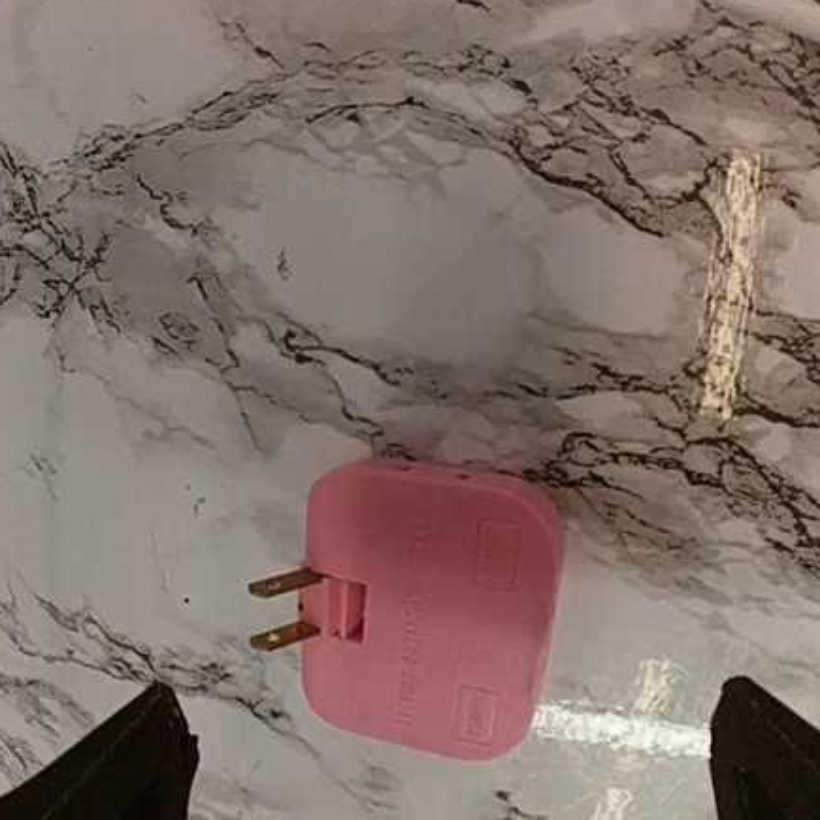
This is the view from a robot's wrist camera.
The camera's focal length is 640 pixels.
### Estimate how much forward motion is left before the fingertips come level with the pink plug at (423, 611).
0.034 metres along the approach axis.

